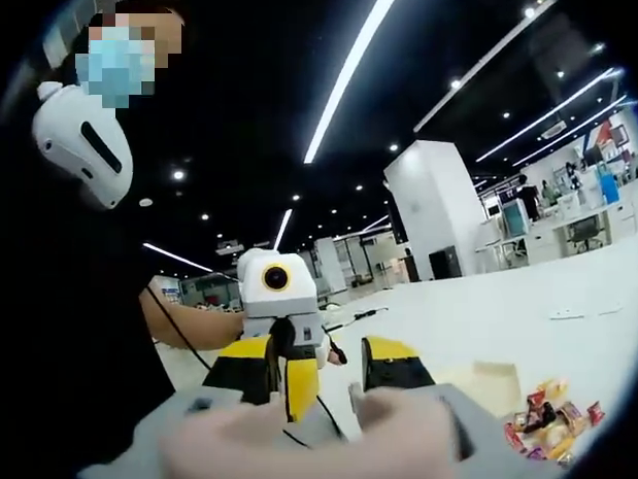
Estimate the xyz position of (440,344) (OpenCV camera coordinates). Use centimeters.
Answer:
(37.6, 32.4, 54.0)

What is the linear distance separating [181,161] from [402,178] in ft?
10.921

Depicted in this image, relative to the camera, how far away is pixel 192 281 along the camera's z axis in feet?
18.251

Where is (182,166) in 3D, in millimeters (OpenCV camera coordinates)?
(-1809, -981, 2373)

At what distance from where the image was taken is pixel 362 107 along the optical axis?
7.367 ft

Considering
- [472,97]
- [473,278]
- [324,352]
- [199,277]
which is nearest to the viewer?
[324,352]

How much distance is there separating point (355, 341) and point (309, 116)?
2372 millimetres

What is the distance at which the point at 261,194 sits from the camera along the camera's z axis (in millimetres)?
3724

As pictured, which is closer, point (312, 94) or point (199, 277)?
point (312, 94)

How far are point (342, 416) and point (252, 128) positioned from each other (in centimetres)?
263.2

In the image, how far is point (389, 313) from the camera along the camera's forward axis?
1.116 meters

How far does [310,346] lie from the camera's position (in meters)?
0.166

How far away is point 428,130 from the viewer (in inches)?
111.59

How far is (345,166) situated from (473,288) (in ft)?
9.918

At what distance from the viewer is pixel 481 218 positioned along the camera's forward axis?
2809 millimetres

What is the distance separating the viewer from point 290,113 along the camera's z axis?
2153mm

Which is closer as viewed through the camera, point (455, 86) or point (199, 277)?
point (455, 86)
